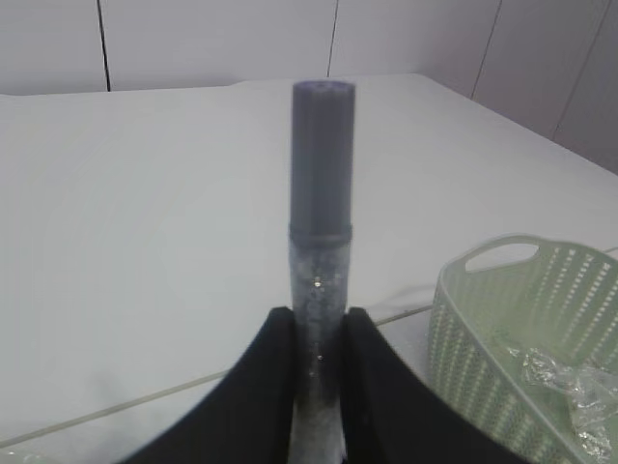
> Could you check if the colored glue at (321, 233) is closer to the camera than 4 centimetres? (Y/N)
N
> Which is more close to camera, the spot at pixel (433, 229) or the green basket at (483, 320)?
The green basket at (483, 320)
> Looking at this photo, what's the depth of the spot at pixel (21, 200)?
Approximately 47.7 centimetres
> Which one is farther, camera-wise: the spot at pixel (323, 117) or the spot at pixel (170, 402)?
The spot at pixel (170, 402)
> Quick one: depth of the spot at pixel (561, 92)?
Approximately 127.6 centimetres
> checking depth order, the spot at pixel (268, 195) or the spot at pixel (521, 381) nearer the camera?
The spot at pixel (521, 381)
